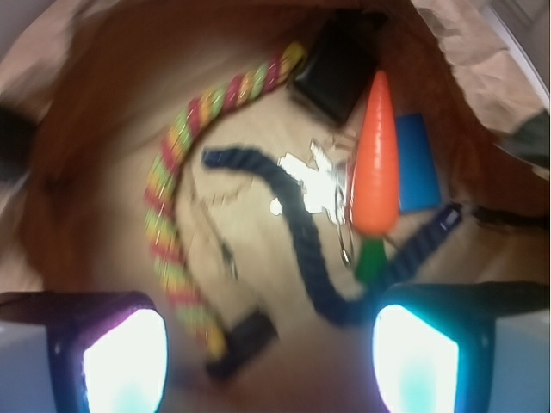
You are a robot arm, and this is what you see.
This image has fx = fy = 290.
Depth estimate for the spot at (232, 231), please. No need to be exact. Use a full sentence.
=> The spot at (232, 231) has a depth from the camera of 0.20 m.
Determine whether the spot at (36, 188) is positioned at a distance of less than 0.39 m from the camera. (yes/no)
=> yes
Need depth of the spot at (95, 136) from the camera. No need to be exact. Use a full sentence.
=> Along the camera's viewing axis, the spot at (95, 136) is 0.20 m out.
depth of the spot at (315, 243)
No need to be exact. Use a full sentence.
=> The spot at (315, 243) lies at roughly 0.18 m from the camera.
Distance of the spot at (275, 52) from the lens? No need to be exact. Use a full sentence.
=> The spot at (275, 52) lies at roughly 0.20 m from the camera.
